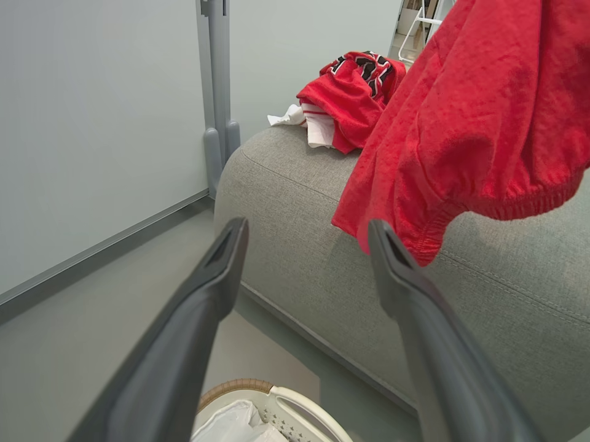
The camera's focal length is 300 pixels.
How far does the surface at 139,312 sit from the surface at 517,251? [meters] 0.609
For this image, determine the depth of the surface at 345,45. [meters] 1.010
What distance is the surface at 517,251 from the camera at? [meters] 0.296
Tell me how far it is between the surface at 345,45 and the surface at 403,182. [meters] 1.006
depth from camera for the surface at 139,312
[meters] 0.573
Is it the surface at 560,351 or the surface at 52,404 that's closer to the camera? surface at 560,351
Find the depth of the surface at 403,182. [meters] 0.199
